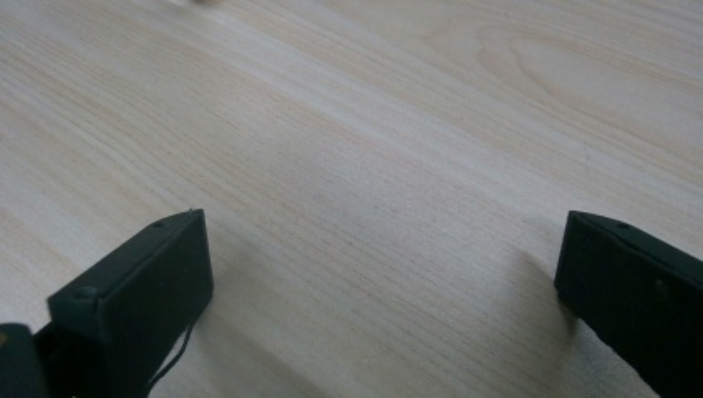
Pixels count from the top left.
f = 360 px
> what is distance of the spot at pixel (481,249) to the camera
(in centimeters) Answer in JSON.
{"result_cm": 10.2}
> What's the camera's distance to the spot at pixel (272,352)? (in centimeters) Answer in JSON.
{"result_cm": 9.0}
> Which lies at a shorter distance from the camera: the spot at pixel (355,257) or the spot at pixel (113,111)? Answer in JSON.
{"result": "spot at pixel (355,257)"}
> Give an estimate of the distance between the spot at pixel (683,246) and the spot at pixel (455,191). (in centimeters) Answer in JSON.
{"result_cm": 6.6}
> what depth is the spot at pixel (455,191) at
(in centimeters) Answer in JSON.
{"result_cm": 11.1}
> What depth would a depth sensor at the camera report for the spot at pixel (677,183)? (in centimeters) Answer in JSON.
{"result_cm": 11.2}
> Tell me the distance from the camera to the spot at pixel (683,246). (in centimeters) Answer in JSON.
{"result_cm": 10.3}
